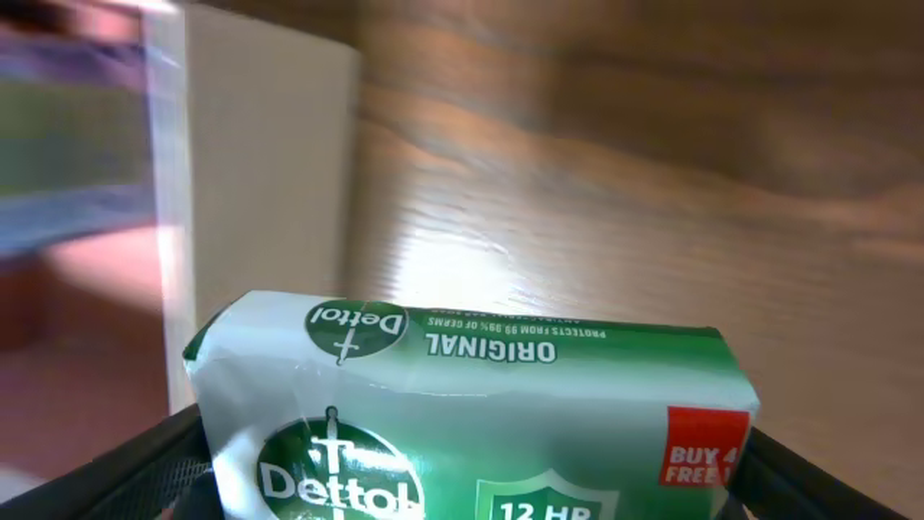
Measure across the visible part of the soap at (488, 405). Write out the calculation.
Physical size: about 7.9 cm
Edges: (198, 405), (758, 405)
Size in pixels = 758 - 198 = 560 px
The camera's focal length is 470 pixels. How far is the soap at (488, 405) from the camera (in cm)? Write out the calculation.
Depth = focal length * physical size / size in pixels = 470 * 7.9 / 560 = 6.6 cm
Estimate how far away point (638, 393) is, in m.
0.065
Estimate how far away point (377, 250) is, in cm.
21.0
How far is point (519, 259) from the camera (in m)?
0.194
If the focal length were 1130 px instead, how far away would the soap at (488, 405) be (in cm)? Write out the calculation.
Depth = focal length * physical size / size in pixels = 1130 * 7.9 / 560 = 15.9 cm
